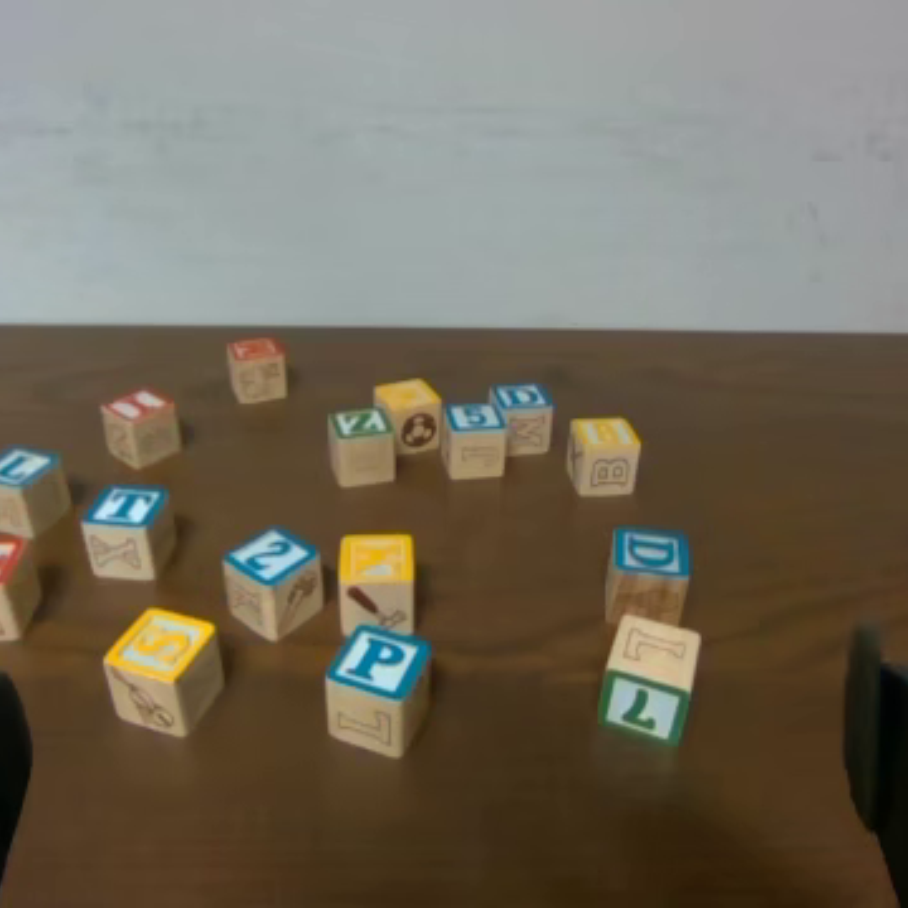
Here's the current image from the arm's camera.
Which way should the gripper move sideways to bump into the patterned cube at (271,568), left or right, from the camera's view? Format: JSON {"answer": "left"}
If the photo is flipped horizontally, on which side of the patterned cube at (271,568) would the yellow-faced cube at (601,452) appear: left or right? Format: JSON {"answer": "left"}
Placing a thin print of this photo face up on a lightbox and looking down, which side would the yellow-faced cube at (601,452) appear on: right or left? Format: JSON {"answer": "right"}
